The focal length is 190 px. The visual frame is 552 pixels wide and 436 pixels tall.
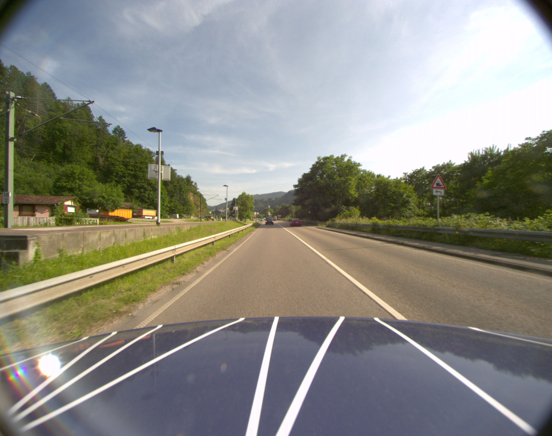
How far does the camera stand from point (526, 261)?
5.77m

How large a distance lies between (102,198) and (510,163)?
5469cm

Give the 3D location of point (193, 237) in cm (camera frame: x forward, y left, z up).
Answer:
(1023, 442, -91)

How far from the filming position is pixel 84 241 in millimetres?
5054

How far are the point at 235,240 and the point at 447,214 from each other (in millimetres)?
57998

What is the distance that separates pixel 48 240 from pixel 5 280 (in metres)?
1.29

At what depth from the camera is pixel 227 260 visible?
26.1 ft

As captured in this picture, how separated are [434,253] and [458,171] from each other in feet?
196

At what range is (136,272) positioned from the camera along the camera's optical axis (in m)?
4.25

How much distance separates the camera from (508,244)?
6.68 m

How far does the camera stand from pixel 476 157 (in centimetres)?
4569

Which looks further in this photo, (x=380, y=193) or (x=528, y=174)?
(x=380, y=193)

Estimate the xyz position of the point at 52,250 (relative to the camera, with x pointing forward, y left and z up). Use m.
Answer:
(4.31, 5.00, -0.68)

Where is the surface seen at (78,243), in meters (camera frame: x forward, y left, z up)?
(4.90, 5.02, -0.59)

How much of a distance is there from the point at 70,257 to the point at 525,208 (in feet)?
126

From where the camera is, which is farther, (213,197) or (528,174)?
(213,197)

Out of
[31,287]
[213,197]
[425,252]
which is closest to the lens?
[31,287]

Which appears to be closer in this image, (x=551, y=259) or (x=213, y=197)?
(x=551, y=259)

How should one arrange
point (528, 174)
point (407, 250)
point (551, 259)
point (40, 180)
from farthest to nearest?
point (40, 180), point (528, 174), point (407, 250), point (551, 259)

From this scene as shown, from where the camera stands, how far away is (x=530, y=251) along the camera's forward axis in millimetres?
6232

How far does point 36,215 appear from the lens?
18.5m

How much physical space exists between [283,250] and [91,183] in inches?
3146

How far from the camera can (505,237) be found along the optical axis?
6616 millimetres
